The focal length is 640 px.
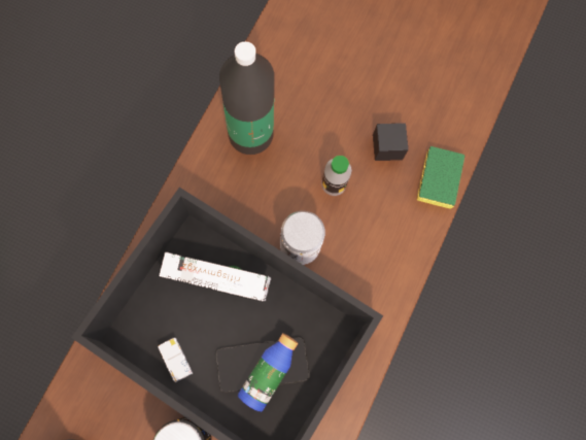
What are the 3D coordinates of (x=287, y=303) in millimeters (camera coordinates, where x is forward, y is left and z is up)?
(1151, 10, -150)

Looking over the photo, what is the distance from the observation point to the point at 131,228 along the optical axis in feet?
6.012

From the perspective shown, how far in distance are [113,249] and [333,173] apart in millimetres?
920

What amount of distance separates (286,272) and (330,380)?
0.202 m

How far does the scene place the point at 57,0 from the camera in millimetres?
2017

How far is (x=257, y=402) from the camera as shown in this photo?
3.468 ft

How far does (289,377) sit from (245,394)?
89 millimetres

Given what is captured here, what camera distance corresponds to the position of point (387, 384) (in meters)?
1.747

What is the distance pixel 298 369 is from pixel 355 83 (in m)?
0.564

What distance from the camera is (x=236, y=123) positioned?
1.092m

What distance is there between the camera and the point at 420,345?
5.832ft

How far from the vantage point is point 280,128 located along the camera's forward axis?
1.242m

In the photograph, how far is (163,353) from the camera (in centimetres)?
109.7

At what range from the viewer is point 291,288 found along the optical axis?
1.159 metres

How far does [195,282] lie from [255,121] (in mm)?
292

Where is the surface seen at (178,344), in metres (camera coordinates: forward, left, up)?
(1.115, 0.200, -0.218)

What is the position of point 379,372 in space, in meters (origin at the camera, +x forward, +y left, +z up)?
(1.129, -0.151, -0.267)
